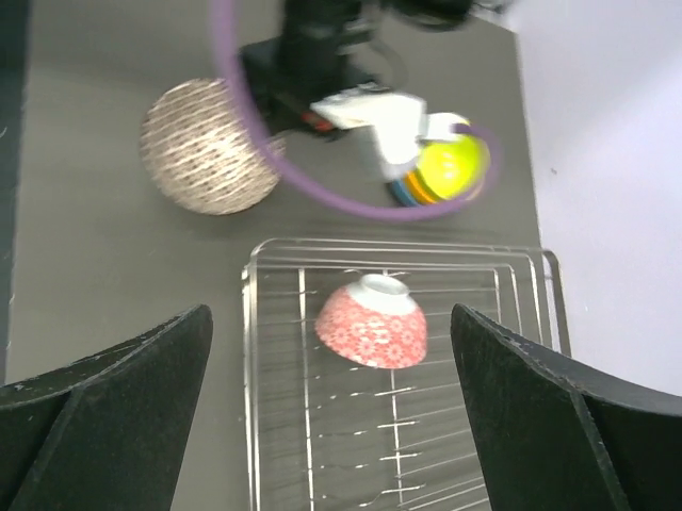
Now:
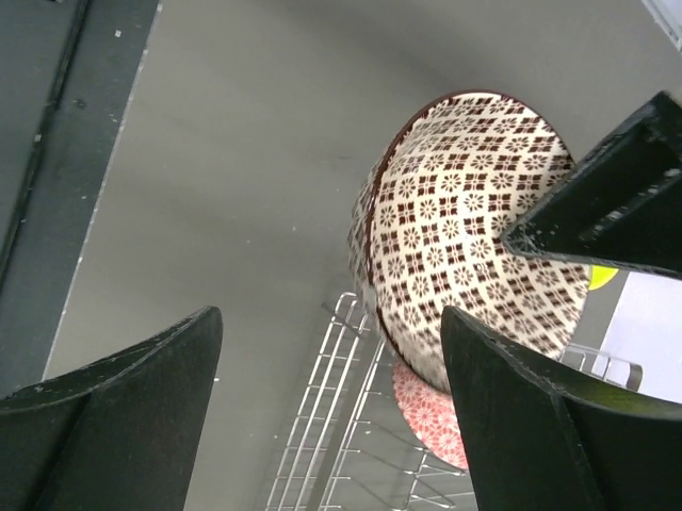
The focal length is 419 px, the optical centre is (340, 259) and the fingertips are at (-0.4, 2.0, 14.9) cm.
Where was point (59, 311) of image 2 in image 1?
[5, 344]
